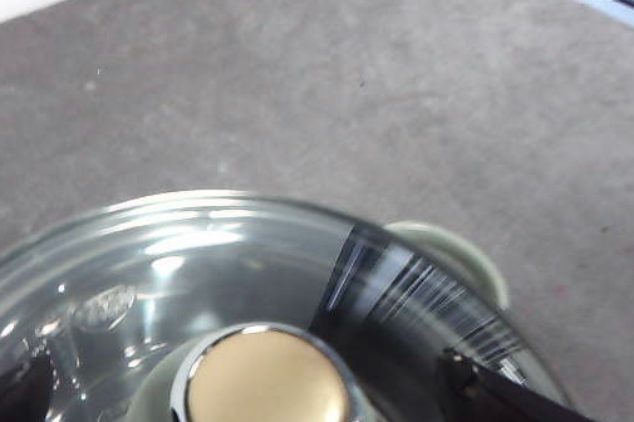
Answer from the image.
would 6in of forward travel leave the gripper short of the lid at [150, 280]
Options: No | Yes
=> No
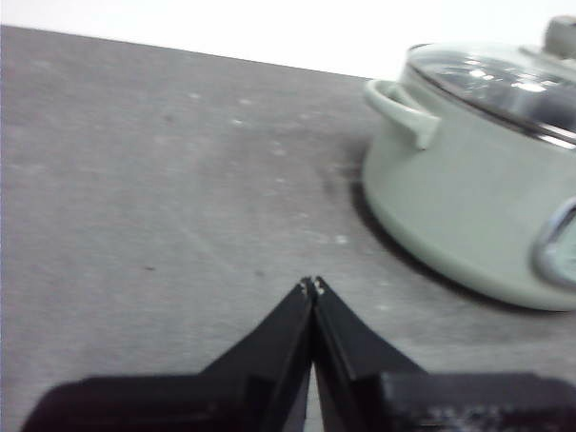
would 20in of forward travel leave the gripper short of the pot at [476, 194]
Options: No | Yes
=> No
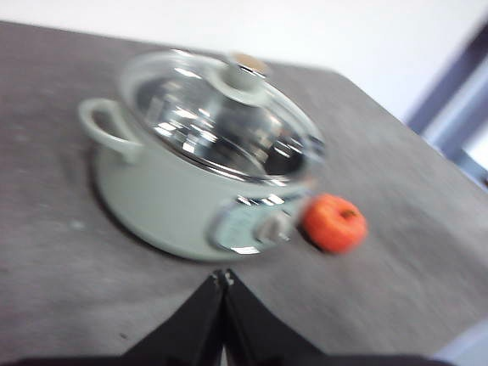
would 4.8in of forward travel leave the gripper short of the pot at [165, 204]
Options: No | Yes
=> Yes
